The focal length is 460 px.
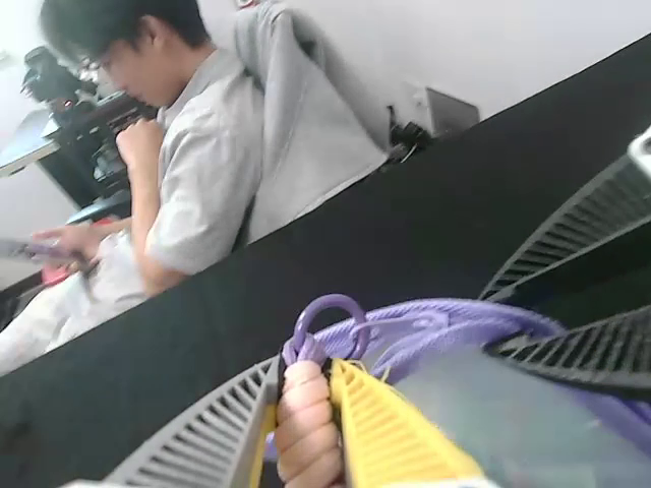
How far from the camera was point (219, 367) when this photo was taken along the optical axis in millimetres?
472

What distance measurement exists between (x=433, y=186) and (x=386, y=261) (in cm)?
12.0

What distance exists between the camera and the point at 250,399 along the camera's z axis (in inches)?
4.28

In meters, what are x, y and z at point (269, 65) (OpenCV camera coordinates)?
(-0.070, -0.269, 0.712)

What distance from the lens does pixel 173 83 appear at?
2.521ft

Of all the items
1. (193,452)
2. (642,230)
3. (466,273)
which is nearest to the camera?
(193,452)

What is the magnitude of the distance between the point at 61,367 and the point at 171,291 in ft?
0.52

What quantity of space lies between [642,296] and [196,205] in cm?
54.4

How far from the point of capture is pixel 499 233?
17.98 inches

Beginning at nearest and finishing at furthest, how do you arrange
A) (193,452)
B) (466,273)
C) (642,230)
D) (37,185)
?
(193,452), (642,230), (466,273), (37,185)

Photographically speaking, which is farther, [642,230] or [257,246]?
[257,246]

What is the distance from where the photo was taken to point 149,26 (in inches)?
27.50

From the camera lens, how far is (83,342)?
59.0 centimetres

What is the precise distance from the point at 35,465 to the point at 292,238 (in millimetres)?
364

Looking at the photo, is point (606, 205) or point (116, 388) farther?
point (116, 388)

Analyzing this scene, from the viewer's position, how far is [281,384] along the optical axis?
0.12 metres

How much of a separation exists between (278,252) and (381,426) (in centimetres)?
47.1

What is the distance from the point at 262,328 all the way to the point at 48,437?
260 mm

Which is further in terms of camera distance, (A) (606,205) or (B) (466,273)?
(B) (466,273)

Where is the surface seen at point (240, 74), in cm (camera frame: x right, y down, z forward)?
(-11.8, -26.6, 74.1)

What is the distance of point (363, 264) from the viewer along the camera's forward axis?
0.49 meters

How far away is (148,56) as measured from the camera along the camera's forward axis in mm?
726

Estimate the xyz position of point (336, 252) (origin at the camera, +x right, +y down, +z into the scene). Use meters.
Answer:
(0.025, 0.014, 0.524)
